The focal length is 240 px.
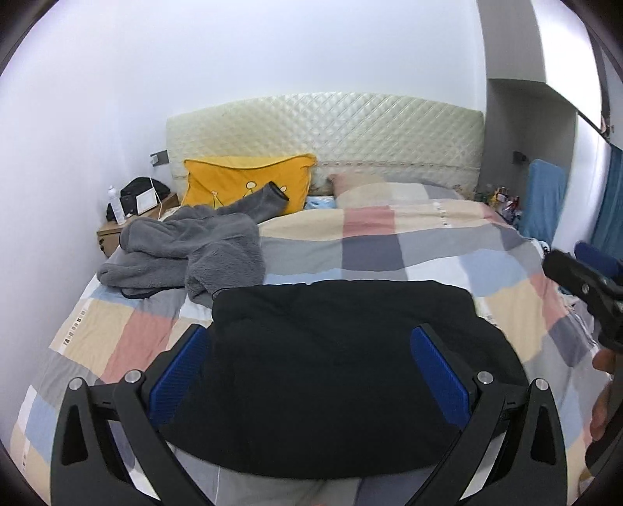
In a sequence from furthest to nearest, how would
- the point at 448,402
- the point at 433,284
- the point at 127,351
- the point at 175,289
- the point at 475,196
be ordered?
the point at 475,196, the point at 175,289, the point at 127,351, the point at 433,284, the point at 448,402

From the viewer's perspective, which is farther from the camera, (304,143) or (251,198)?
(304,143)

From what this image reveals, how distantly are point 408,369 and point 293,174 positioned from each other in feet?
2.952

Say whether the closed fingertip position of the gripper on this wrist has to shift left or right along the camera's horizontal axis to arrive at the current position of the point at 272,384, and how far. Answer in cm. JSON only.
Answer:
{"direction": "left", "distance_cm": 4.1}

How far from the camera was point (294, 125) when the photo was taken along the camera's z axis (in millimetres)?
1005

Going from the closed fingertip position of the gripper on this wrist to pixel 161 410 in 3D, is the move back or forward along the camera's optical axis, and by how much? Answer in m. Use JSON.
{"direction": "back", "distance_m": 0.070}

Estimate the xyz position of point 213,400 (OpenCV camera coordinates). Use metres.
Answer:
(-0.113, 0.172, 0.233)

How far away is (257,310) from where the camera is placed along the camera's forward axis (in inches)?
13.21

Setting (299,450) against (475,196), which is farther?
(475,196)

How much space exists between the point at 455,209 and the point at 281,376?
0.895 m

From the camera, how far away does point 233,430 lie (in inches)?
8.32

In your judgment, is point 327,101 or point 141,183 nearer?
point 327,101

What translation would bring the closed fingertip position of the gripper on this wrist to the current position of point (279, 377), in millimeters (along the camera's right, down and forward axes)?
(-33, 103, 116)

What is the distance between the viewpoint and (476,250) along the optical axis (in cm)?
63.3

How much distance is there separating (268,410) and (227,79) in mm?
1340

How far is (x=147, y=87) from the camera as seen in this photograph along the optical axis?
0.902m

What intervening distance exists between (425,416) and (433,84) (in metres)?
1.382

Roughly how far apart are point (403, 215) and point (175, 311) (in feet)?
2.570

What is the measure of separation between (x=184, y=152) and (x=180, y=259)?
0.747 m

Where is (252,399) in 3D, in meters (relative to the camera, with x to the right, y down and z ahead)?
(-0.064, 0.163, 0.234)

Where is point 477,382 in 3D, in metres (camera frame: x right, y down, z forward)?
(0.061, 0.045, 0.061)

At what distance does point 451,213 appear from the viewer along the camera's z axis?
802 millimetres

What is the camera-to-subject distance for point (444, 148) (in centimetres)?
100.1

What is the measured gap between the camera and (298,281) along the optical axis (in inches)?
24.20

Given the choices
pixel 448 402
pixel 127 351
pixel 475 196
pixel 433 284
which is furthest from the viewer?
pixel 475 196

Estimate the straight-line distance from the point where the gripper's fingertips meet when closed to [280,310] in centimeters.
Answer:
21.1

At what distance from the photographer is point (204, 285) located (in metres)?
0.520
